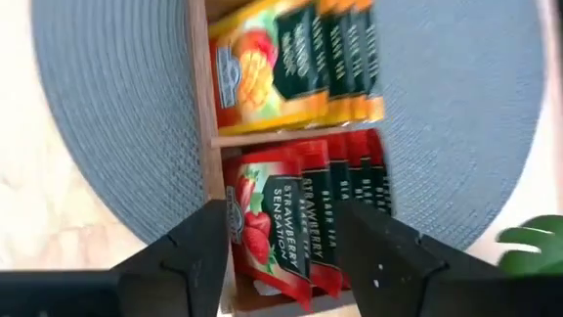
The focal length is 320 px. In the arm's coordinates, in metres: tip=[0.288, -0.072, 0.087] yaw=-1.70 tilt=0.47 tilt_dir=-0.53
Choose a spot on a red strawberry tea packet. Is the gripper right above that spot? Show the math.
Red strawberry tea packet: at (312, 150)
Spot straight below the gripper: (265, 200)
Error right in the image ≈ 0.015 m
Error up in the image ≈ 0.021 m
Image right, in the arm's axes = (cos(yaw), sin(yaw)) = (cos(-1.70), sin(-1.70)) = (-0.129, -0.992)
Image up, in the arm's axes = (-sin(yaw), cos(yaw)) = (0.992, -0.129)
Move = error right · image right + error up · image up = 0.015 · (-0.129, -0.992) + 0.021 · (0.992, -0.129) = (0.019, -0.018) m
Target = tip + move = (0.288, -0.072) + (0.019, -0.018) = (0.307, -0.090) m
Distance to move = √(0.019² + (-0.018)²) = 0.026 m
Lined up (within 0.02 m)? 0.026 ≥ 0.02, so no
